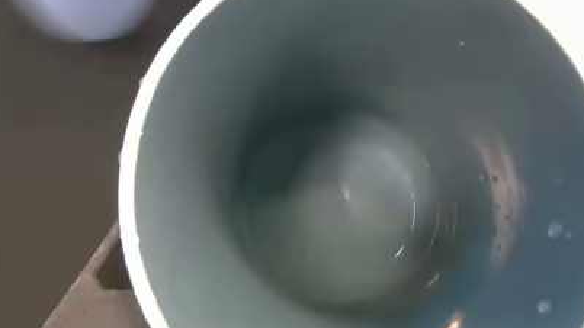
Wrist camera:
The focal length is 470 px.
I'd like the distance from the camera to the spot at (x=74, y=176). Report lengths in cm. 25.0 centimetres.
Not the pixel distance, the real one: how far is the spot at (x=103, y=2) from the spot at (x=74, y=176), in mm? 90 millimetres.
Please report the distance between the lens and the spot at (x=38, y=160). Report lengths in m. 0.246 metres.
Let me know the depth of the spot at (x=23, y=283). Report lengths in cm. 23.0 centimetres.
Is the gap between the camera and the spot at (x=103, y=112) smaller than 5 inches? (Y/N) N.
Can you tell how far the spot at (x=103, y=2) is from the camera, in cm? 22.4 centimetres.
